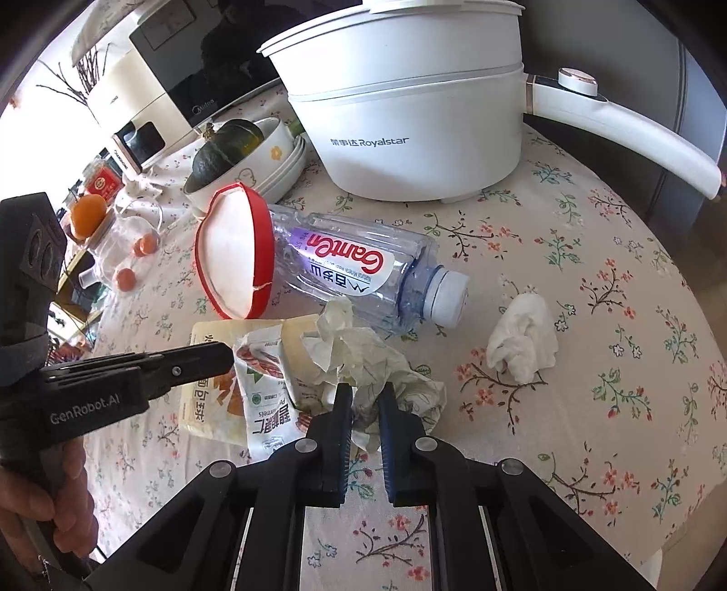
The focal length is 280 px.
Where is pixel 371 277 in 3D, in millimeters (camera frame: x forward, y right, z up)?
(140, 3, 21)

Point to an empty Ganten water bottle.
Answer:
(358, 272)

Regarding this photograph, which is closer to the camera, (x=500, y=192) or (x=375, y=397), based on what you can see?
(x=375, y=397)

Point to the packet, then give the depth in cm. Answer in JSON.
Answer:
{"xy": [263, 390], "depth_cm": 15.8}

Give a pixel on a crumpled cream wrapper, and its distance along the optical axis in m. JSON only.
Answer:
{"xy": [358, 355], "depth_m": 0.116}

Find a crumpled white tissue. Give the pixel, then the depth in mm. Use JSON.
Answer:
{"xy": [522, 339], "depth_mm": 124}

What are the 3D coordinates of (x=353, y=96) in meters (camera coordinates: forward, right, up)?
(0.142, -0.008, 0.147)

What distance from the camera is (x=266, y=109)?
0.331 metres

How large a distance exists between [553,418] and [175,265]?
452 millimetres

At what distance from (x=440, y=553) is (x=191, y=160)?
59.1 cm

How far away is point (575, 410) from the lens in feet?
0.403

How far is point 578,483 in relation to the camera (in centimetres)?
10.2

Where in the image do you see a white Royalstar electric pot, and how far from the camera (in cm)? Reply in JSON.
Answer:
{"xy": [409, 113], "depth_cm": 14.7}

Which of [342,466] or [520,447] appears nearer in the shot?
[342,466]

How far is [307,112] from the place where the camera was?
0.176 meters

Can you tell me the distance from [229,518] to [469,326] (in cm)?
16.2

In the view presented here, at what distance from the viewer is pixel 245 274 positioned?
0.663ft

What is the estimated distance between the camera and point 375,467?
0.477 ft

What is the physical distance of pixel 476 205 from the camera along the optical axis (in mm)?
217

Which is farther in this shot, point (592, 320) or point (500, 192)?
point (500, 192)

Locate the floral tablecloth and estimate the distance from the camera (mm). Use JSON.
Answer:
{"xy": [590, 272], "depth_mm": 156}

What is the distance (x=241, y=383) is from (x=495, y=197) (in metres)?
0.251

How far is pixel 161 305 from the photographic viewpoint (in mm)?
298
